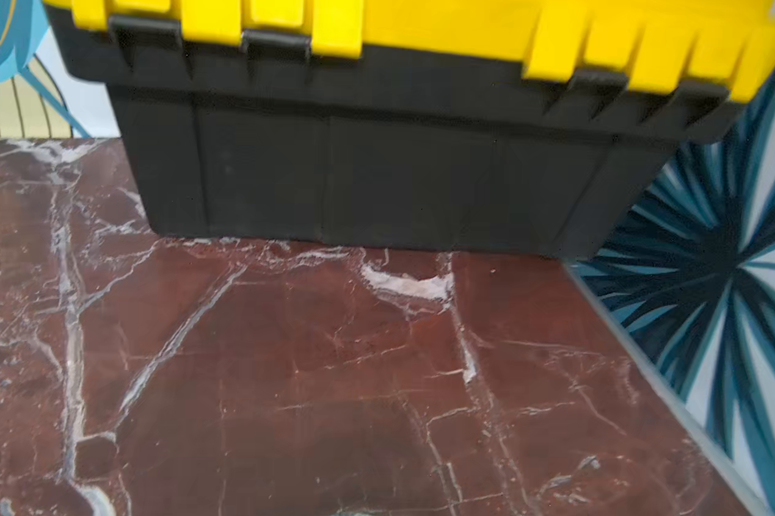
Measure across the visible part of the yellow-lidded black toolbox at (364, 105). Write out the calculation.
Real size: about 32.5 cm
Opposite edges: (112, 105), (747, 105)
Size in the image = 747 - 112 = 635 px
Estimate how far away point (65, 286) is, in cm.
25.0
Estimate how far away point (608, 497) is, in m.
0.21
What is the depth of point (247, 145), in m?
0.23
